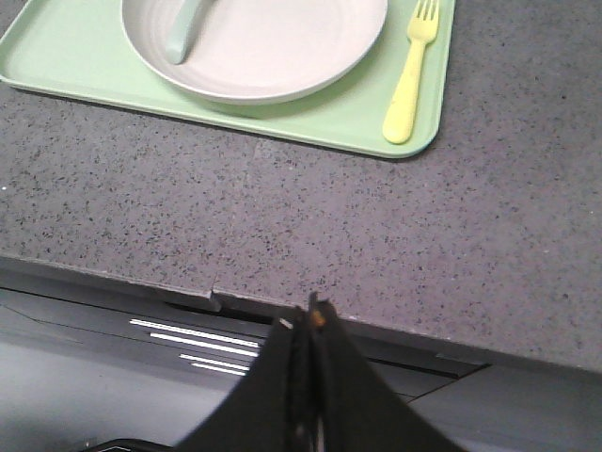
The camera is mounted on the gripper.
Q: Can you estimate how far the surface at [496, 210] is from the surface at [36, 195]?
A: 0.336 meters
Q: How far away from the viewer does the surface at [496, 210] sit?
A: 0.332 meters
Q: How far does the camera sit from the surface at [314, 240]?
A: 0.325 meters
